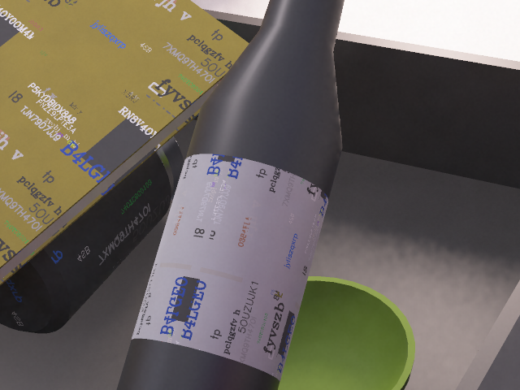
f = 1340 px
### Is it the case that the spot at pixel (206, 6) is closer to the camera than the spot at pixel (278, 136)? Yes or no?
No

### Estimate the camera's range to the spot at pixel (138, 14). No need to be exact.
Approx. 0.64 metres

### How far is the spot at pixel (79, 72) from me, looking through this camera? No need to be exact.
Approx. 0.63 metres

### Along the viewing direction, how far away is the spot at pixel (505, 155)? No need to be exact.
Approx. 0.68 metres

